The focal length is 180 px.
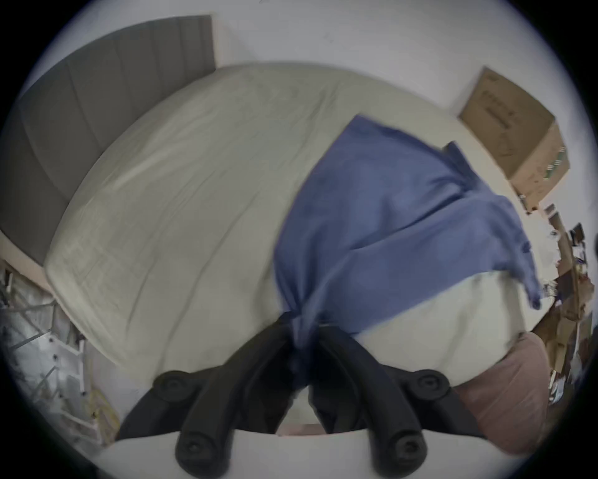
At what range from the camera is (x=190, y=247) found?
14.8 centimetres

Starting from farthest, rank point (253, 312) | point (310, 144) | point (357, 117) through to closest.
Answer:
point (357, 117), point (310, 144), point (253, 312)

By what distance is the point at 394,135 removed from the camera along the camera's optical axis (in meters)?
0.256

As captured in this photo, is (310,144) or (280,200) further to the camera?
(310,144)

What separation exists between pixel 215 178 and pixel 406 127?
0.391 meters

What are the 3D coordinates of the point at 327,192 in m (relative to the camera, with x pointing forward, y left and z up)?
(0.185, -0.030, 0.052)

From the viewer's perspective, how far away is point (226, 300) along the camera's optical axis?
0.432 ft

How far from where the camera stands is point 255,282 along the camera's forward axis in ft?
0.461

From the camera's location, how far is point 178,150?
21.6 centimetres

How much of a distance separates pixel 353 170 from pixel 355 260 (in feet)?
0.389

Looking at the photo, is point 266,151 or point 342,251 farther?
point 266,151

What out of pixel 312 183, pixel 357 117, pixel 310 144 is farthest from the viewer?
pixel 357 117

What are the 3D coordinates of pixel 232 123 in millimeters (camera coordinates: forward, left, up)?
(249, 115, 202)

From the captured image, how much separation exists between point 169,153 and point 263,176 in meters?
0.184

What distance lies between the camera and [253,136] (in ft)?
0.742

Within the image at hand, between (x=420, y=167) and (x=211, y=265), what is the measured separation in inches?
12.37

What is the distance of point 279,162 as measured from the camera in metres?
0.201

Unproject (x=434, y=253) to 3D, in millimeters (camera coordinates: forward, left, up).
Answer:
(159, -149, -14)

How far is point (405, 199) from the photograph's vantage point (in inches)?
7.38

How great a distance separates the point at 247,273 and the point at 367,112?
38.9cm

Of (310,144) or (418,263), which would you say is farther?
(310,144)

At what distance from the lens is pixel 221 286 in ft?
0.446

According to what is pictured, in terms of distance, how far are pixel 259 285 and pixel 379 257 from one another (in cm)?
11.0
